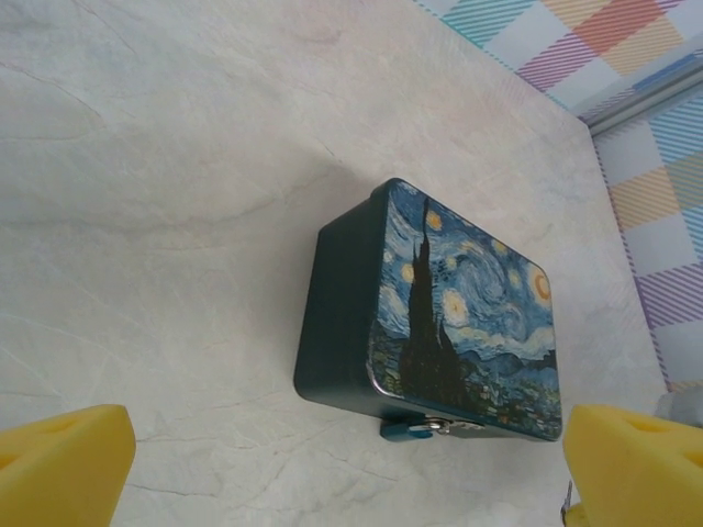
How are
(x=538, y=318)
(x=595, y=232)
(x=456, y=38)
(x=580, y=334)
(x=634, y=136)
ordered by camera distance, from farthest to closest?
(x=634, y=136) → (x=595, y=232) → (x=456, y=38) → (x=580, y=334) → (x=538, y=318)

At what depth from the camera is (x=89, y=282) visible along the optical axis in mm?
209

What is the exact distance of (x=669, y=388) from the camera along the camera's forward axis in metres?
0.681

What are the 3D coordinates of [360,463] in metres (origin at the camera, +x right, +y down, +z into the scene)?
(0.010, 0.126, 0.272)

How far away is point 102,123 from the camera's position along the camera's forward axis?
23.6 cm

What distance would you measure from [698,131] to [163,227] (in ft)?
2.769

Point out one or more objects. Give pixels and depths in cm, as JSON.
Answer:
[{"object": "tin", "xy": [439, 318], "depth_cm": 24.5}, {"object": "padlock", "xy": [412, 429], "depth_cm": 26.9}]

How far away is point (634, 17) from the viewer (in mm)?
593

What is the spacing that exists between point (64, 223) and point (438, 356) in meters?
0.203

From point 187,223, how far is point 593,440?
0.737 feet

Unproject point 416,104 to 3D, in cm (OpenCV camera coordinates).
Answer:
(7.3, -16.4, 44.0)

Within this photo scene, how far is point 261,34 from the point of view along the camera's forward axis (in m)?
0.334

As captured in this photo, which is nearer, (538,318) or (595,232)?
(538,318)

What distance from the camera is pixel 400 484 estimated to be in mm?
286

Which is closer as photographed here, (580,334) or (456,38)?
(580,334)

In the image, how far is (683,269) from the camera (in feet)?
2.258

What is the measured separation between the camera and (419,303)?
0.780 ft

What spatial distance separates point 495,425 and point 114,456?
0.710 feet
